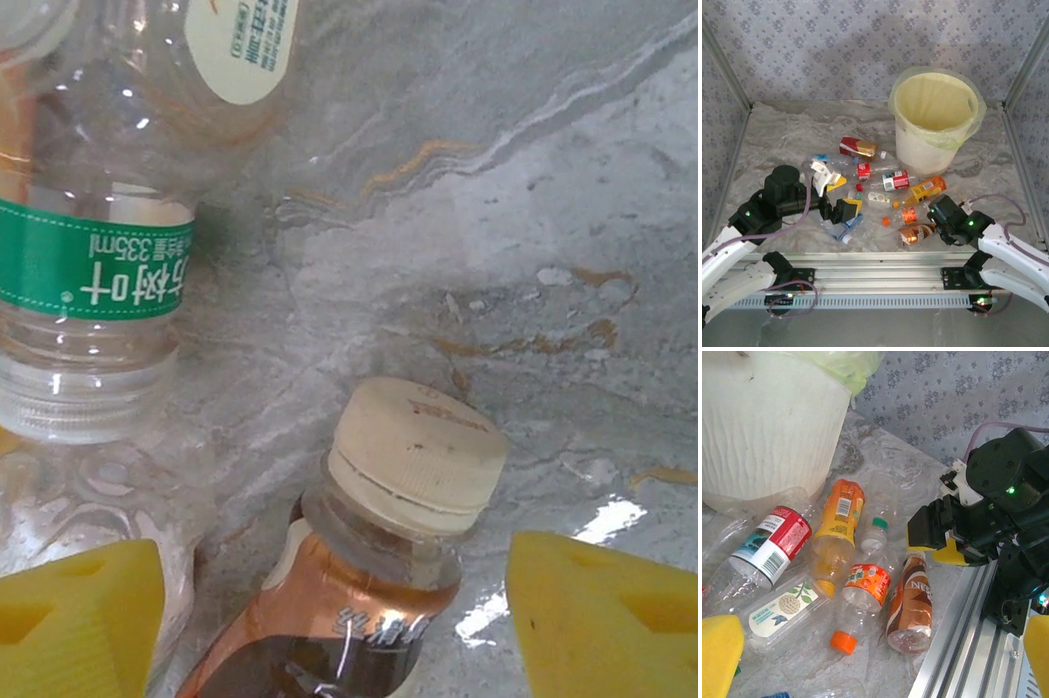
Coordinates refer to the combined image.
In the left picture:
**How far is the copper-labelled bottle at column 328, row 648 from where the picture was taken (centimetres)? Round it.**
Approximately 10 cm.

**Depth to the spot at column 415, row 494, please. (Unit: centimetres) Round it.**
Approximately 10 cm.

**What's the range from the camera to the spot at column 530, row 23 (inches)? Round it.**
Approximately 4 in.

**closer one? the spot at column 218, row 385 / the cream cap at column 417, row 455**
The cream cap at column 417, row 455.

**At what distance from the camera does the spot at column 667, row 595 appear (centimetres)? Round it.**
Approximately 7 cm.

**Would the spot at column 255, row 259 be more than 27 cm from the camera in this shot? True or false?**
False.

